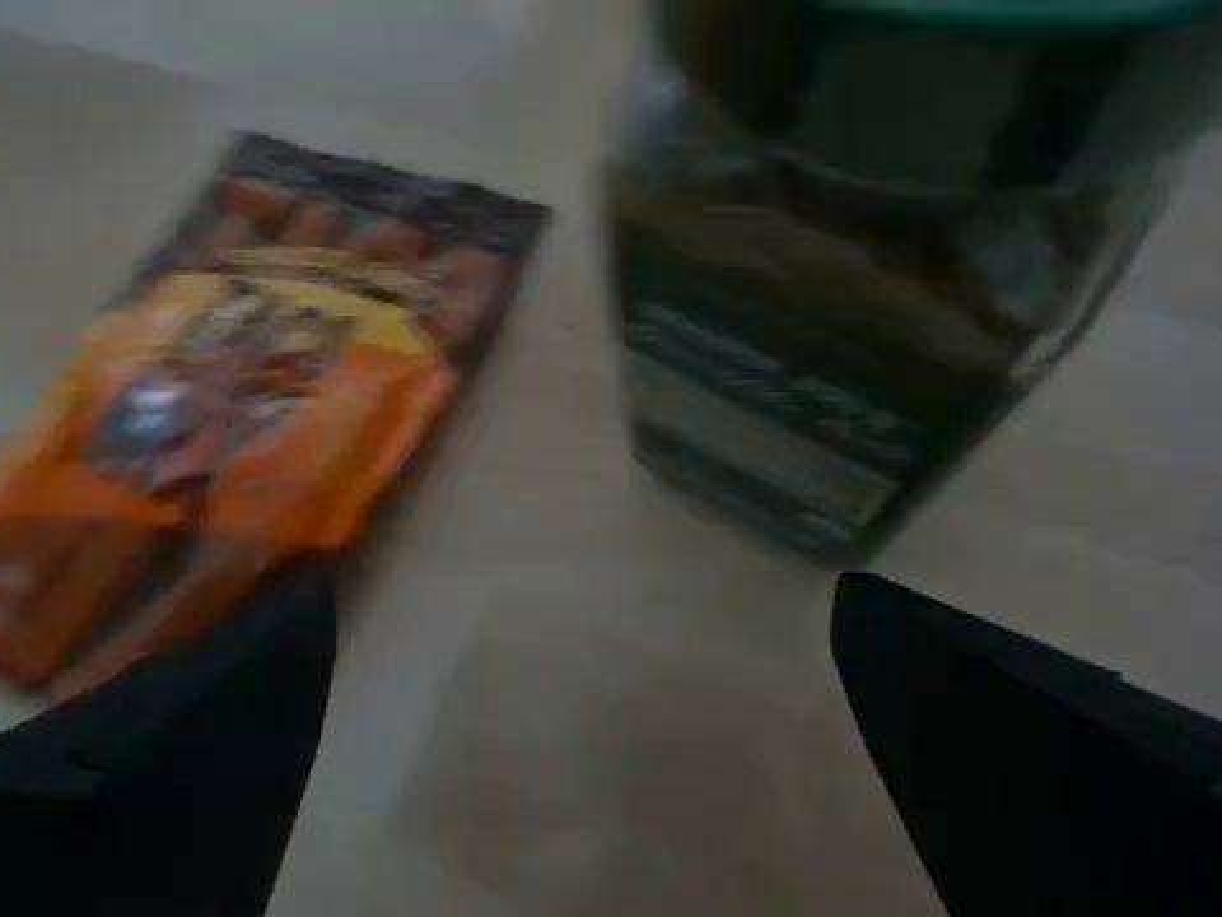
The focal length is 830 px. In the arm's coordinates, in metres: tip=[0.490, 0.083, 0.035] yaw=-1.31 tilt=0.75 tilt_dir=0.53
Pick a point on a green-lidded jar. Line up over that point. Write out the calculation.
Green-lidded jar: pixel (851, 340)
Where the gripper would land: (615, 640)
Gap right in the image ~ 0.031 m
Gap up in the image ~ 0.016 m
Image right, in the arm's axes = (cos(yaw), sin(yaw)) = (cos(-1.31), sin(-1.31)) = (0.258, -0.966)
Image up, in the arm's axes = (-sin(yaw), cos(yaw)) = (0.966, 0.258)
Move = gap right * image right + gap up * image up = 0.031 * (0.258, -0.966) + 0.016 * (0.966, 0.258) = (0.023, -0.026) m
Target = tip + move = (0.490, 0.083) + (0.023, -0.026) = (0.513, 0.057) m
Distance to move = sqrt(0.023**2 + (-0.026)**2) = 0.035 m
Already lined up (within 0.02 m)? 0.035 >= 0.02, so no
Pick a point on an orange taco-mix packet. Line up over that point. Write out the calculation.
Orange taco-mix packet: pixel (248, 398)
Where the gripper would land: (615, 640)
Gap right in the image ~ -0.064 m
Gap up in the image ~ 0.044 m
Image right, in the arm's axes = (cos(yaw), sin(yaw)) = (cos(-1.31), sin(-1.31)) = (0.258, -0.966)
Image up, in the arm's axes = (-sin(yaw), cos(yaw)) = (0.966, 0.258)
Move = gap right * image right + gap up * image up = -0.064 * (0.258, -0.966) + 0.044 * (0.966, 0.258) = (0.026, 0.073) m
Target = tip + move = (0.490, 0.083) + (0.026, 0.073) = (0.516, 0.156) m
Distance to move = sqrt(0.026**2 + 0.073**2) = 0.077 m
Already lined up (within 0.02 m)? 0.077 >= 0.02, so no
